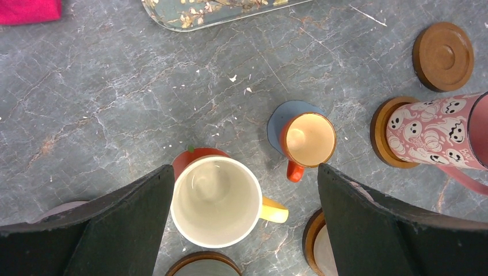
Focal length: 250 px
| gripper advance to level with the blue coaster at (292, 108) | 16.8 centimeters |
| the blue coaster at (292, 108) lateral displacement | Right by 6.4 centimeters |
| the bare dark brown coaster at (205, 255) left or right of hand | Left |
